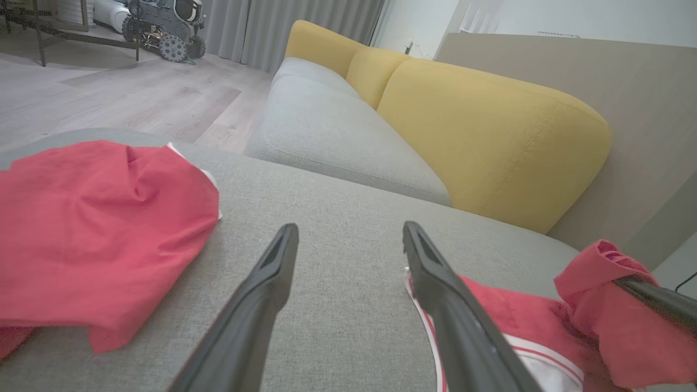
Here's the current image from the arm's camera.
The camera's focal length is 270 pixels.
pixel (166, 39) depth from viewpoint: 2.113m
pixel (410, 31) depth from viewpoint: 2.149m
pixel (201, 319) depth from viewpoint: 0.183m
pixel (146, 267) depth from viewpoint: 0.168m
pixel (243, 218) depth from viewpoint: 0.282m
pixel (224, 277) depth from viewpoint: 0.216m
